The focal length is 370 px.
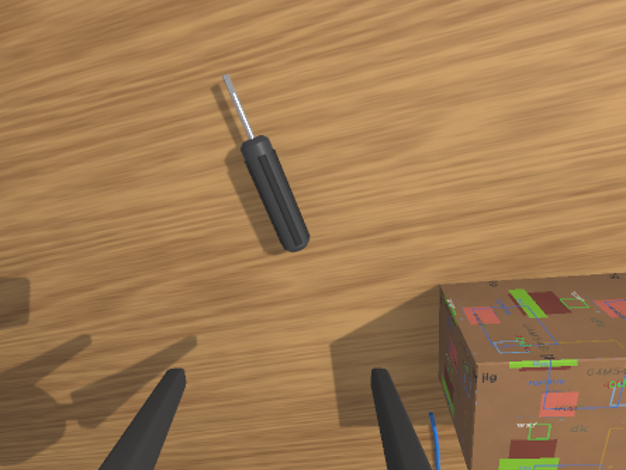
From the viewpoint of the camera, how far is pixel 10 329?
11.80 inches

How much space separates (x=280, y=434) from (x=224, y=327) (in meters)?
0.117

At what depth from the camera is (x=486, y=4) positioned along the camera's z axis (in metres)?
0.190

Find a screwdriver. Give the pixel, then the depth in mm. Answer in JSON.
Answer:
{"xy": [270, 183], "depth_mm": 215}

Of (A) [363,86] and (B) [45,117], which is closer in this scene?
(A) [363,86]

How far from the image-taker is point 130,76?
0.218 metres

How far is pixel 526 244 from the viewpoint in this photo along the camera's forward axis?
0.237 m

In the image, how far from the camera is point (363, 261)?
0.251m

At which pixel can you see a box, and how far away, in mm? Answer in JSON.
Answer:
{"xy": [561, 373], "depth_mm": 178}

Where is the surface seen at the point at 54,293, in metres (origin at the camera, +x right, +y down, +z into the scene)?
(-0.197, 0.044, 0.282)

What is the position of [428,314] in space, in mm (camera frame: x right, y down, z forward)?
(82, 56, 263)

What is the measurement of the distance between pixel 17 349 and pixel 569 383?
39.2 cm

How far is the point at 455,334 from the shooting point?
0.219m

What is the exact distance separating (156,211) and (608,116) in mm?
276

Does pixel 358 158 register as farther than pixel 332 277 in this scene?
No

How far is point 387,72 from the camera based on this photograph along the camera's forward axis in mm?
206

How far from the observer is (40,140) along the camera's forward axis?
0.237m

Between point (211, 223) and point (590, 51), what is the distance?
0.236m
